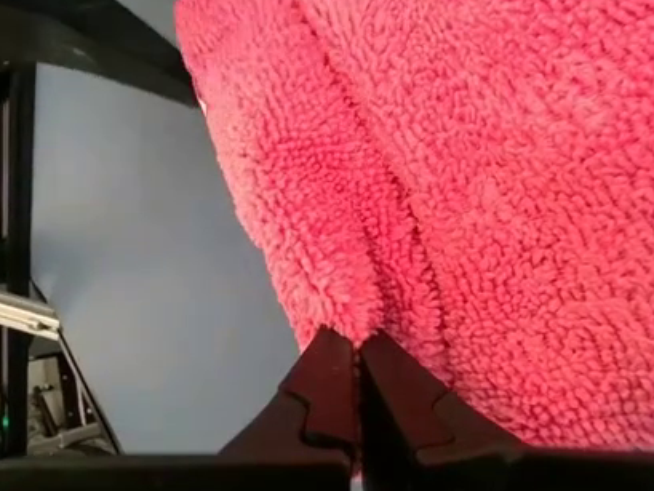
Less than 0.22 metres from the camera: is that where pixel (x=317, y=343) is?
Yes.

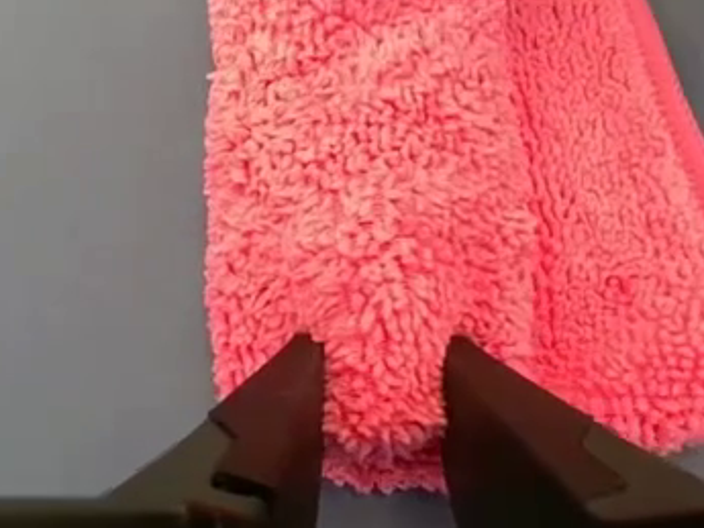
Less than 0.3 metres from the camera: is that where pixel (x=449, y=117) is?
Yes.

